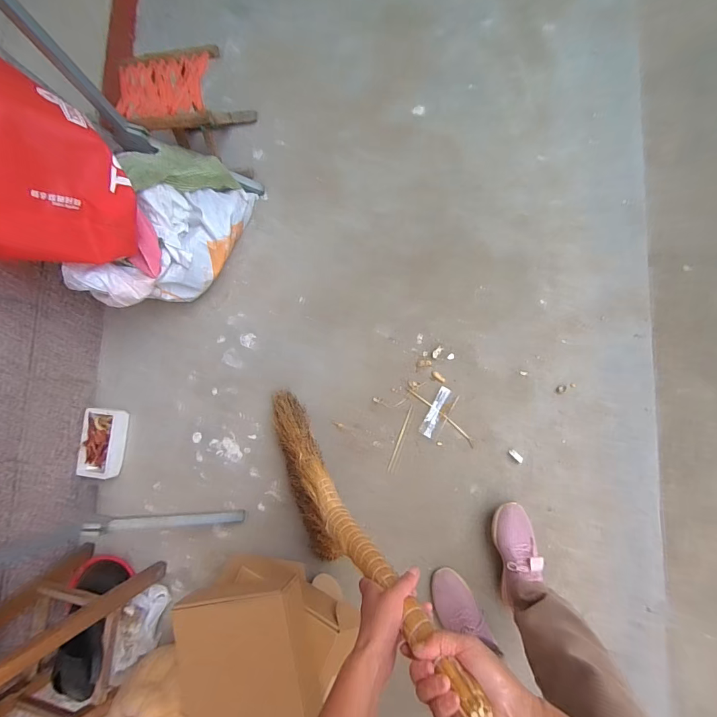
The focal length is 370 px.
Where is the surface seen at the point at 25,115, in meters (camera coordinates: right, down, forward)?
(-0.622, -0.454, 0.699)

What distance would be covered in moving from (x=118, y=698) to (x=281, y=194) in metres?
1.298

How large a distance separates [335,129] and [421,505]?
107.0cm

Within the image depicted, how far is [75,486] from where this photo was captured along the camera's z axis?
42.35 inches

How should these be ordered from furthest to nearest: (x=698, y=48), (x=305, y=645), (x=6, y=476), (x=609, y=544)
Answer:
(x=698, y=48), (x=6, y=476), (x=609, y=544), (x=305, y=645)

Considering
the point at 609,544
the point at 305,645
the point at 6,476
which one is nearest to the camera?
the point at 305,645

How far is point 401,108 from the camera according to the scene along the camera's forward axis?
1.045m

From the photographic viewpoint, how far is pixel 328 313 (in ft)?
3.310

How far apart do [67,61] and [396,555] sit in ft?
4.250

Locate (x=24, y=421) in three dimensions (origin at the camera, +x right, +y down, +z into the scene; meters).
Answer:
(-0.829, 0.157, 0.928)

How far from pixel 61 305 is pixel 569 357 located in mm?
1313

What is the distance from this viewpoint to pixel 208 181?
989 mm

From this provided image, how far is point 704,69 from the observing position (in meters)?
1.069

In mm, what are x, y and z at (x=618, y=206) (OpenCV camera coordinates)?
(621, -363, 896)

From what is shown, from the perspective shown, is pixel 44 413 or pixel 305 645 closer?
pixel 305 645

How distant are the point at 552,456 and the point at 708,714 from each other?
2.034ft

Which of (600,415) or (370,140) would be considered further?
(370,140)

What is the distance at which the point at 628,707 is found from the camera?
1.424ft

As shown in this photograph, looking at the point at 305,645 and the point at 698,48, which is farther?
the point at 698,48

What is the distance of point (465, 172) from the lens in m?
0.963

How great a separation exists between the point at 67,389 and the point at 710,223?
1686mm

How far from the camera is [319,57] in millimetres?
1098

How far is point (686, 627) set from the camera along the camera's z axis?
84.0cm
